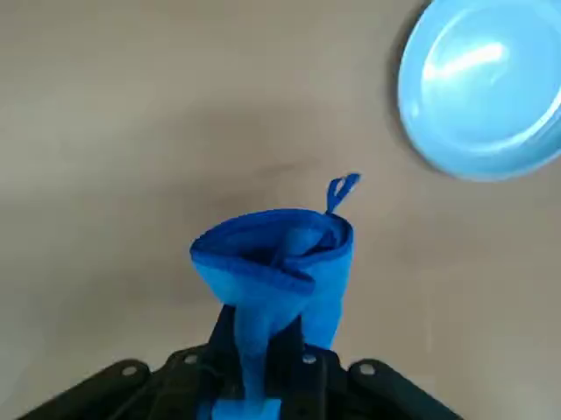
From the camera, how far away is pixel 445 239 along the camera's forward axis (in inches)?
15.76

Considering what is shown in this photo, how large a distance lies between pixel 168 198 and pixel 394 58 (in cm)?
29.1

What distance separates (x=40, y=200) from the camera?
0.412 metres

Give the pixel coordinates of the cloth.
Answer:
[276,263]

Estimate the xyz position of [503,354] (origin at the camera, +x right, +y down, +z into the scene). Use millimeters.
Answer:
(296, 190, 451)

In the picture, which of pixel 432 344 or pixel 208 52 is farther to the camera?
pixel 432 344

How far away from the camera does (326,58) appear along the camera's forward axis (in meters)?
0.344

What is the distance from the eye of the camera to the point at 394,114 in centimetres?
35.7

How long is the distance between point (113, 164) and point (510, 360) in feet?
1.867

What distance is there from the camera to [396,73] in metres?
0.344

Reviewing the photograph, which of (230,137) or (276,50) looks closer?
(276,50)

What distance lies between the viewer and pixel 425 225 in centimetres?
39.6

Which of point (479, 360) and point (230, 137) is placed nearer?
point (230, 137)

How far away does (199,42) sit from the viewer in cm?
34.5

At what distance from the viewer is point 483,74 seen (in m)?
0.336

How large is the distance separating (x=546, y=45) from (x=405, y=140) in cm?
15.3

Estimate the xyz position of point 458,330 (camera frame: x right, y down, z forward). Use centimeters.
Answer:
(23.0, 15.3, 44.1)

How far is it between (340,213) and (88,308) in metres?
0.365
